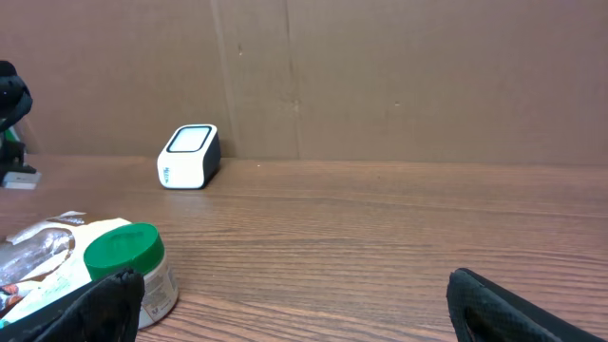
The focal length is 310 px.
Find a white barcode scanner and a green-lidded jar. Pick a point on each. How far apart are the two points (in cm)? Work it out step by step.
White barcode scanner: at (188, 158), depth ~ 54.9 cm
Green-lidded jar: at (129, 247), depth ~ 28.5 cm
Gap across the image ~ 10.2 cm
Depth gap = 54.9 - 28.5 = 26.4 cm
Straight-line distance = sqrt(gap across the image**2 + depth gap**2) = sqrt(10.2**2 + 26.4**2) = 28.3 cm
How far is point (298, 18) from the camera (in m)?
0.543
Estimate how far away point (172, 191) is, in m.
0.570
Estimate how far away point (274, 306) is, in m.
0.315
